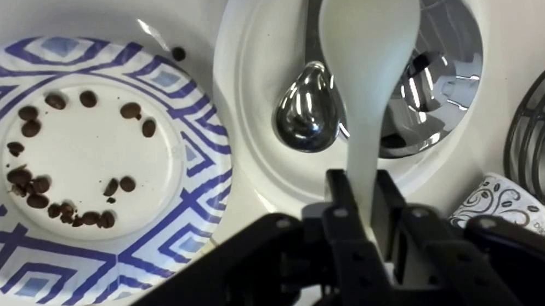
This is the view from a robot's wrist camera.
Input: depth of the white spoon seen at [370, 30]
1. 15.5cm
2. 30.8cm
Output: 1.
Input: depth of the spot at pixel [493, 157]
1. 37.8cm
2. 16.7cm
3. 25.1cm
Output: 1.
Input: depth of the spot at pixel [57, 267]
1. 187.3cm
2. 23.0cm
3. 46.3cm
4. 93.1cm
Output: 2.
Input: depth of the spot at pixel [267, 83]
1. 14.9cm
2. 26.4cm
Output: 2.
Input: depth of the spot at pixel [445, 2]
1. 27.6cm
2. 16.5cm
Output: 1.
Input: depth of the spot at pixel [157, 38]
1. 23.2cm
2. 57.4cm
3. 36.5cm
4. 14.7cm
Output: 1.
